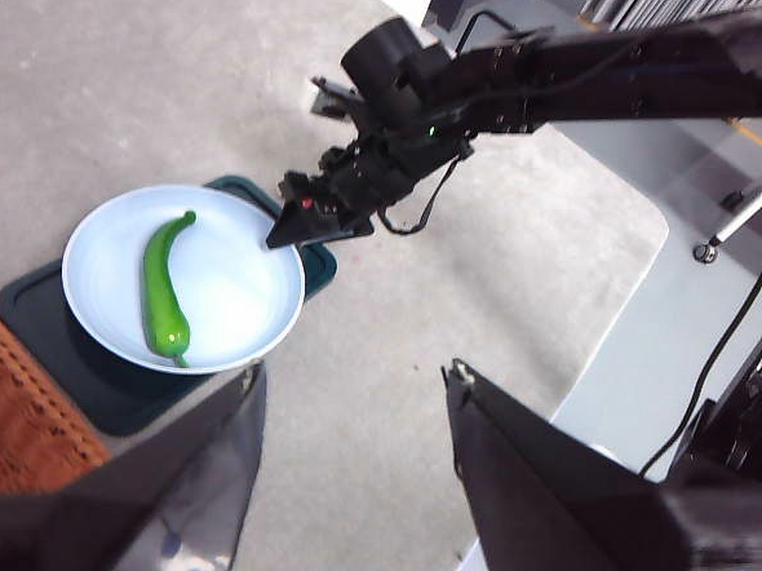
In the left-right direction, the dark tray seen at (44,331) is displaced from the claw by twenty-five centimetres left.
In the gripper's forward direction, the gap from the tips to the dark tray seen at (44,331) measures thirty centimetres.
